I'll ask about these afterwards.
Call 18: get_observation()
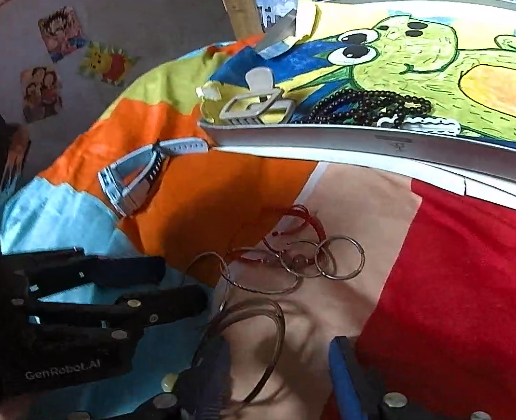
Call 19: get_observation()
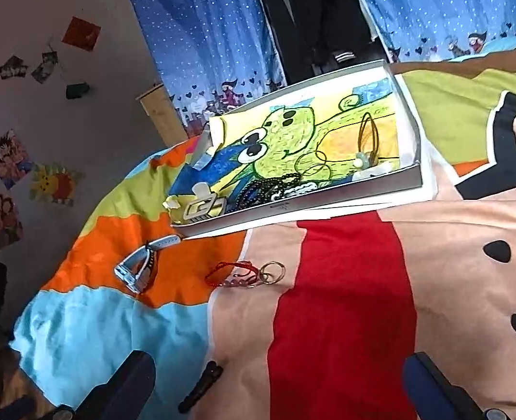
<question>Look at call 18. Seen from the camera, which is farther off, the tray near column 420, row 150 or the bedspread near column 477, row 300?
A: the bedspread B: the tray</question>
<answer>B</answer>
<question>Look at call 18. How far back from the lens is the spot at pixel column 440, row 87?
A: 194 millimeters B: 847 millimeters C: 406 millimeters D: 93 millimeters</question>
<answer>A</answer>
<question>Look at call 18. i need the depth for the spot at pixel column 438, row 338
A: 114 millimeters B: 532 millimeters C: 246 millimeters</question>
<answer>A</answer>
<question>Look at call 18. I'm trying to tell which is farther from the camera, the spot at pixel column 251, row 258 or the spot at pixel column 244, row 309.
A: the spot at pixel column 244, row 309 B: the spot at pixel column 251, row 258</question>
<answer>B</answer>
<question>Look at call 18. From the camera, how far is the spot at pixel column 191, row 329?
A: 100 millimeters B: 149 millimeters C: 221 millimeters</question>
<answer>B</answer>
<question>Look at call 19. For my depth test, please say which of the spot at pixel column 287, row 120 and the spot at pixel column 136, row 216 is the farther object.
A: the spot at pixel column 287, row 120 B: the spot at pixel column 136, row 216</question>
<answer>B</answer>
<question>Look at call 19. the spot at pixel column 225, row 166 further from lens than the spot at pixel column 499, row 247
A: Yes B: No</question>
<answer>A</answer>
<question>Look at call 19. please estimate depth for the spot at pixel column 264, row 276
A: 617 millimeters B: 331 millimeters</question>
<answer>B</answer>
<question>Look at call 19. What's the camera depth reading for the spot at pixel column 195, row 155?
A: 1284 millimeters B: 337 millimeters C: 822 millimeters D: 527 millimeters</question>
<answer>D</answer>
